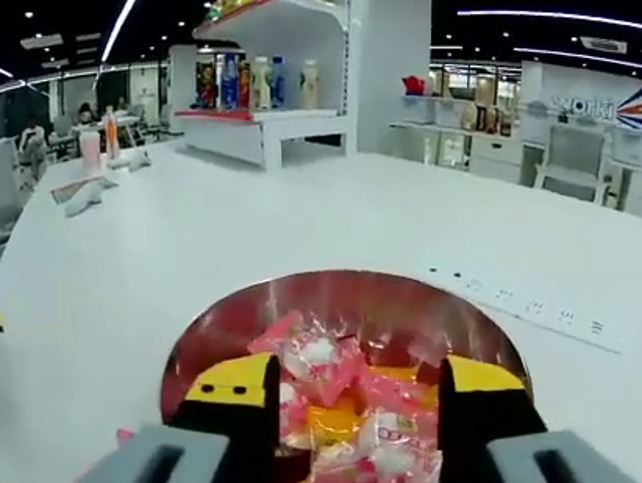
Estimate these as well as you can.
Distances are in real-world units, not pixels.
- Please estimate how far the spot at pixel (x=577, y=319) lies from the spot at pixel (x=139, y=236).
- 67.0 cm
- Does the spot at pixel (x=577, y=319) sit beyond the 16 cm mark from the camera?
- Yes
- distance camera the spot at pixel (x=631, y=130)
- 121.0 cm
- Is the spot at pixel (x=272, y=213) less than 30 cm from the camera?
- No
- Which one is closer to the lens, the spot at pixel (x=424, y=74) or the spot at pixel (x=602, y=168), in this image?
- The spot at pixel (x=602, y=168)
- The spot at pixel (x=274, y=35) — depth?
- 113.0 cm
